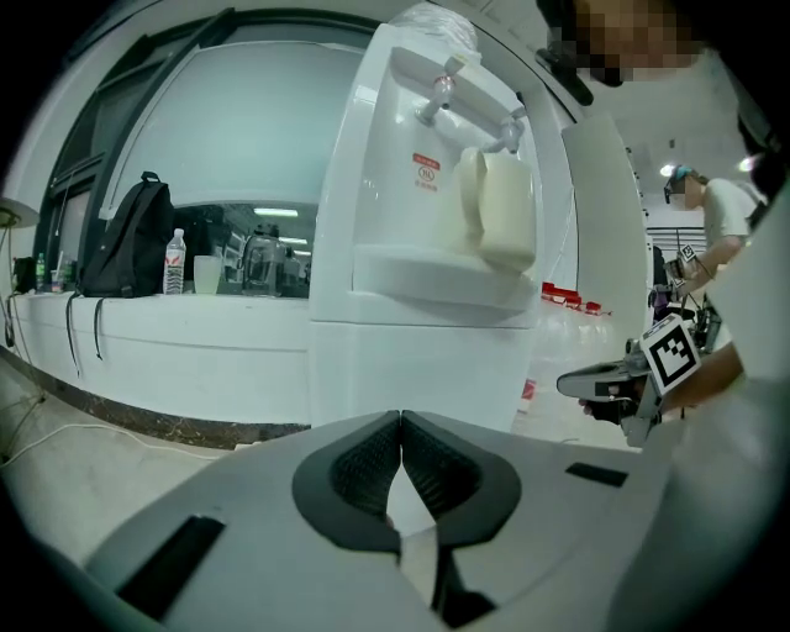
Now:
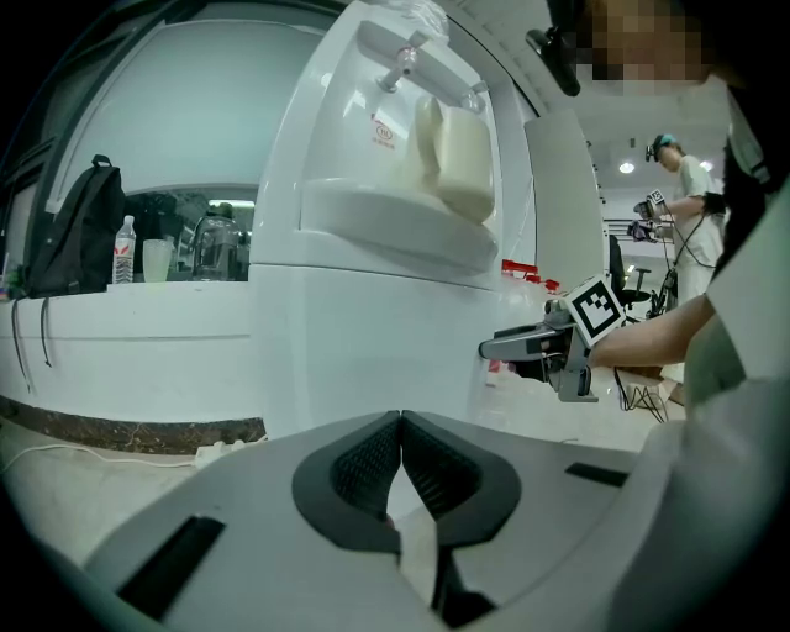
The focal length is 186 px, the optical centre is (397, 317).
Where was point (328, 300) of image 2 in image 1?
[377, 352]
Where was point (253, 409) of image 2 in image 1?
[292, 415]
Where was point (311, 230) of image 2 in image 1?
[363, 291]
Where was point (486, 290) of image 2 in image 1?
[525, 329]
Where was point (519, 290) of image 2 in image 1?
[557, 317]
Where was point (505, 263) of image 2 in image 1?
[545, 287]
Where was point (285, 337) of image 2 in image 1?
[339, 382]
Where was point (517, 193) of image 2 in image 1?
[558, 206]
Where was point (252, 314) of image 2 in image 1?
[312, 363]
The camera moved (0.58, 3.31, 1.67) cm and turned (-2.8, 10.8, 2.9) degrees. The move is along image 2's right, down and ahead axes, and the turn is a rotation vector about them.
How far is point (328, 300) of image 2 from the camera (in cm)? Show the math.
Match in image 1: (377, 352)
Lens distortion: small
Without the rotation = (377, 352) rotated by (2.8, -10.8, -2.9) degrees = (342, 346)
Shift in y = 346 - 300 = 46 px
Pixels from centre = 346 - 317 = 29 px
Depth = (focal length × move down - pixels from centre × move ahead) / shift = (186 × 3.31 - 29 × 1.67) / 46 = (615.66 - 48.43) / 46 = 567.23 / 46 = 12.3 cm
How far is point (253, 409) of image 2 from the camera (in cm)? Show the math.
Match in image 1: (292, 415)
Lens distortion: too large to triangulate
Estimated depth ≈ 31.8 cm
